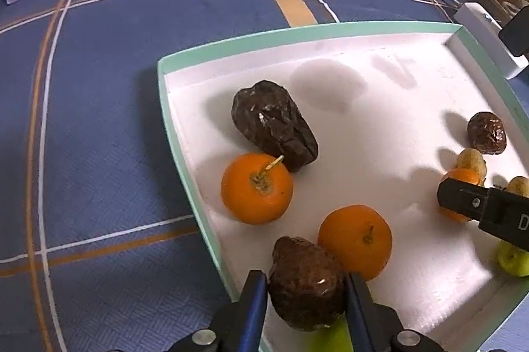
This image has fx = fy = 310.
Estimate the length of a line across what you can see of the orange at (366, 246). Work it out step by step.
True size ≈ 3.8 cm
Edge pixels: (331, 213), (386, 264)
Size in pixels = √((386 - 331)² + (264 - 213)²) = 75 px
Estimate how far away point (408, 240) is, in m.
0.186
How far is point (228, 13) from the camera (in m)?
0.216
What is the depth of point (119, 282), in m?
0.137
